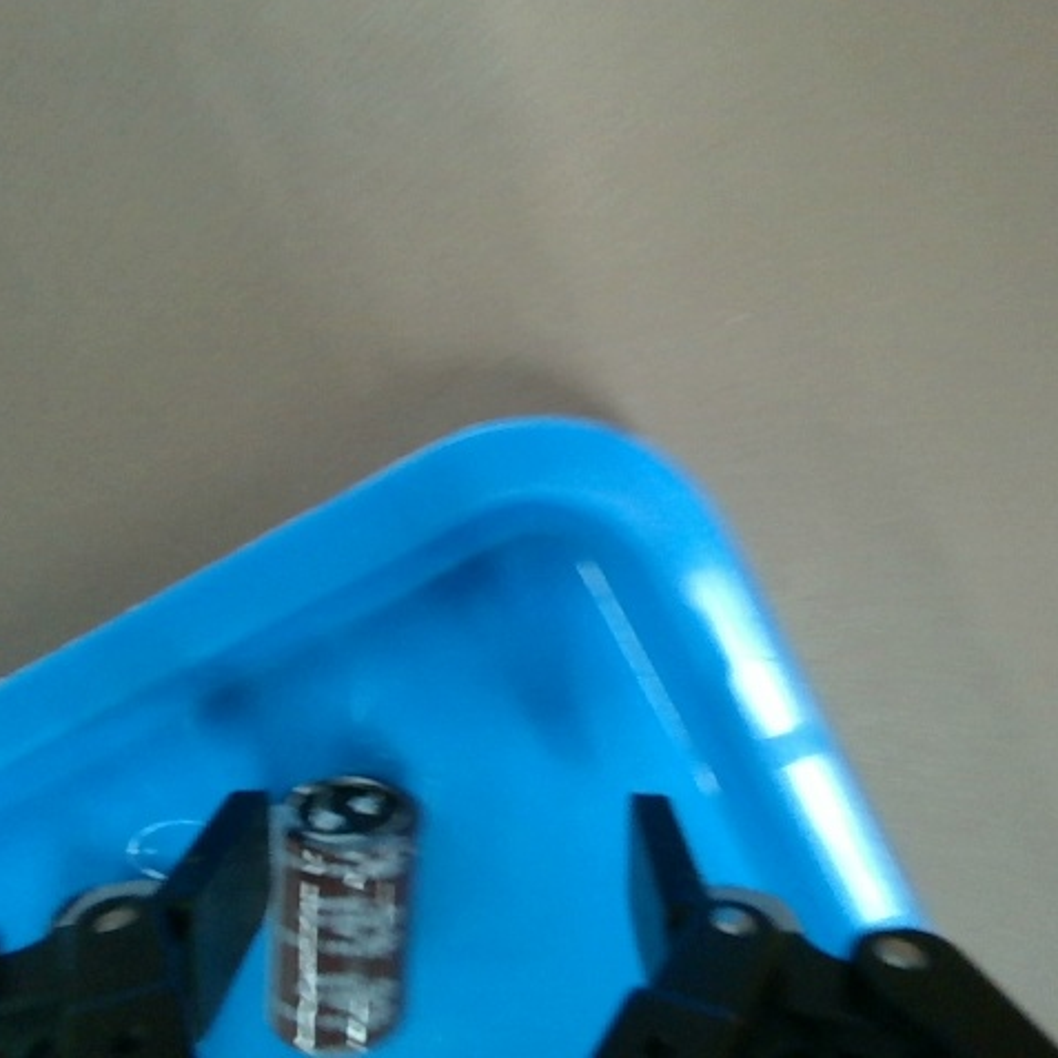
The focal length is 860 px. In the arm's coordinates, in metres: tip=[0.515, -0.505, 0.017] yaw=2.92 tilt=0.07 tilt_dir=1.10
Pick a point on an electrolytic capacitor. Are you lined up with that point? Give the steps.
Electrolytic capacitor: pixel (342, 912)
Going straight down, the gripper lands at: (451, 833)
Error right in the image ~ -0.017 m
Error up in the image ~ -0.003 m
Image right, in the arm's axes = (cos(yaw), sin(yaw)) = (cos(2.92), sin(2.92)) = (-0.976, 0.220)
Image up, in the arm's axes = (-sin(yaw), cos(yaw)) = (-0.220, -0.976)
Move = error right * image right + error up * image up = -0.017 * (-0.976, 0.220) + (-0.003) * (-0.220, -0.976) = (0.017, -0.001) m
Goal = tip + move = (0.515, -0.505) + (0.017, -0.001) = (0.532, -0.506) m
Length of the move = sqrt(0.017**2 + (-0.001)**2) = 0.017 m
Lined up (within 0.02 m)? 0.017 < 0.02, so yes
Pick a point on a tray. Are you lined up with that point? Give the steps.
Tray: pixel (517, 469)
Going straight down, the gripper lands at: (451, 833)
Error right in the image ~ 0.016 m
Error up in the image ~ 0.075 m
Image right, in the arm's axes = (cos(yaw), sin(yaw)) = (cos(2.92), sin(2.92)) = (-0.976, 0.220)
Image up, in the arm's axes = (-sin(yaw), cos(yaw)) = (-0.220, -0.976)
Move = error right * image right + error up * image up = 0.016 * (-0.976, 0.220) + 0.075 * (-0.220, -0.976) = (-0.032, -0.070) m
Goal = tip + move = (0.515, -0.505) + (-0.032, -0.070) = (0.483, -0.575) m
Length of the move = sqrt((-0.032)**2 + (-0.070)**2) = 0.077 m
Lined up (within 0.02 m)? 0.077 >= 0.02, so no
